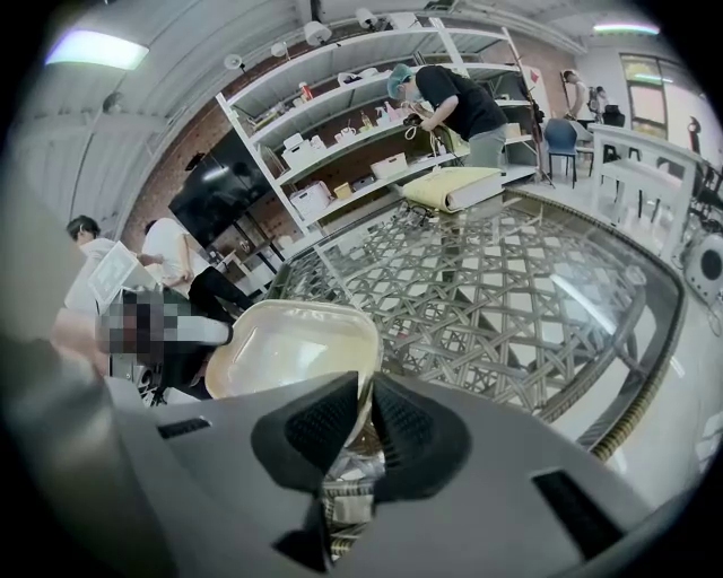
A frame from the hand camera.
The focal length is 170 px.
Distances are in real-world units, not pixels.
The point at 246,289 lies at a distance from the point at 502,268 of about 2.97m.
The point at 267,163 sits 1.41m from the camera.
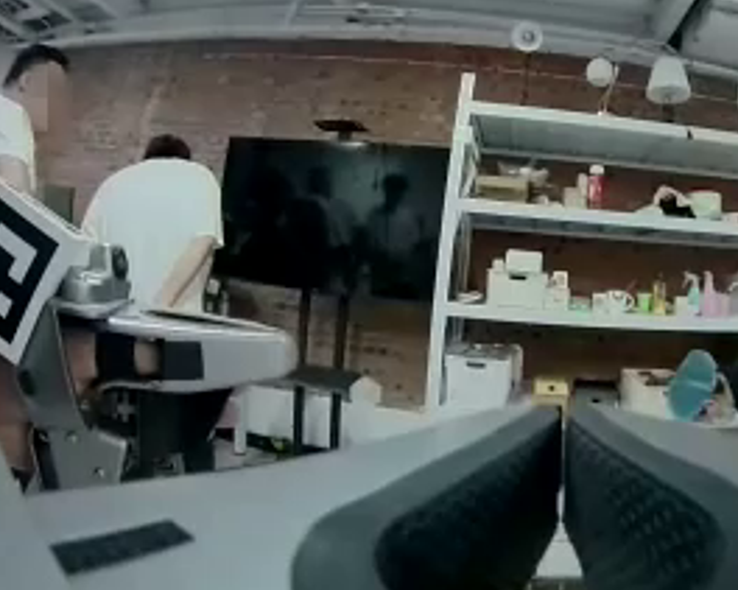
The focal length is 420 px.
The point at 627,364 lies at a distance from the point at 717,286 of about 0.69m.
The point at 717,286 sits 1.79m from the camera.
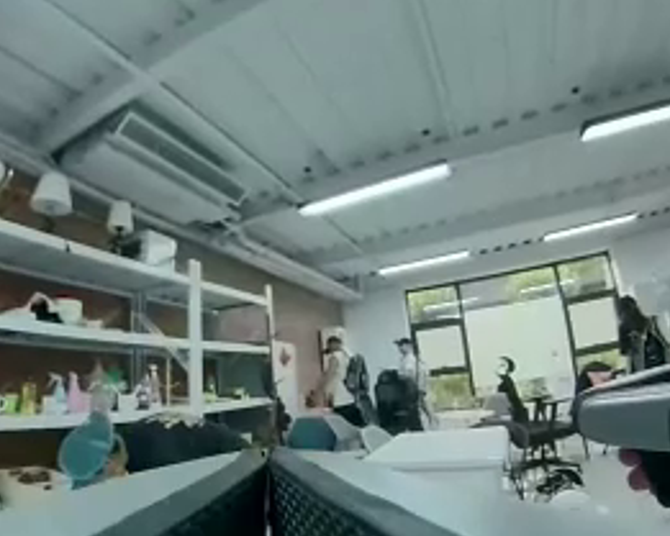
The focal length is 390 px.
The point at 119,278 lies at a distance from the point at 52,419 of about 1.06m.
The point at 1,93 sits 1.72m from the camera.
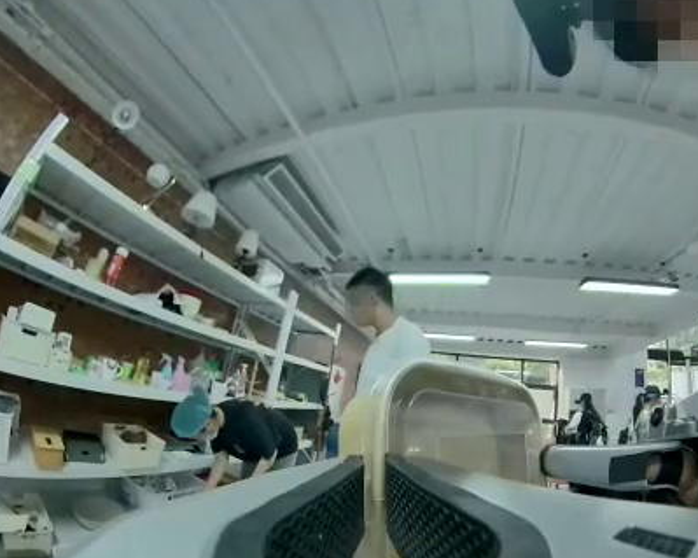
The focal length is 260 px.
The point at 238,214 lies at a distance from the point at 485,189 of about 2.16m.
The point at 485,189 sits 2.04m from the camera.
